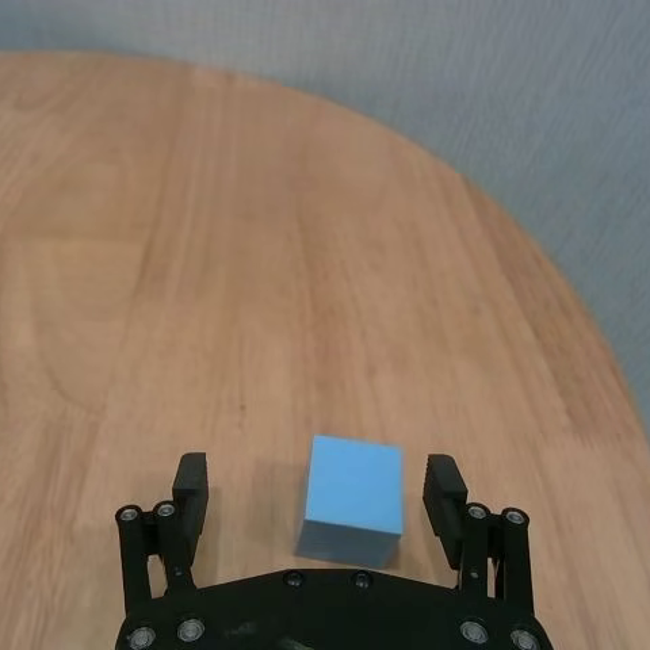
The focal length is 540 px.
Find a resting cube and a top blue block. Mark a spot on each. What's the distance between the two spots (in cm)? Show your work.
Resting cube: pixel (352, 522), depth ~ 15.9 cm
Top blue block: pixel (355, 474), depth ~ 17.0 cm
Difference across the image ~ 1.2 cm
Depth difference = 17.0 - 15.9 = 1.1 cm
Total distance = sqrt(difference across the image**2 + depth difference**2) = sqrt(1.2**2 + 1.1**2) = 1.6 cm
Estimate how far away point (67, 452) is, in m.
0.198
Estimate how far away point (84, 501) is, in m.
0.187
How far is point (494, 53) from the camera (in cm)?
38.8
